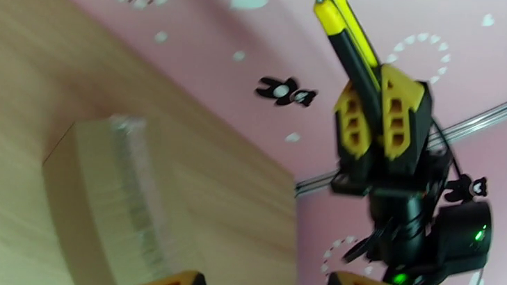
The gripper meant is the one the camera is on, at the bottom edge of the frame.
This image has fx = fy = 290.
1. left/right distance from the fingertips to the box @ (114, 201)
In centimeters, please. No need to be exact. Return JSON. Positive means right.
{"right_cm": -16}
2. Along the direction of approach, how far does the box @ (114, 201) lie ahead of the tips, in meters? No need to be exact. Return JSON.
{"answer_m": 0.15}
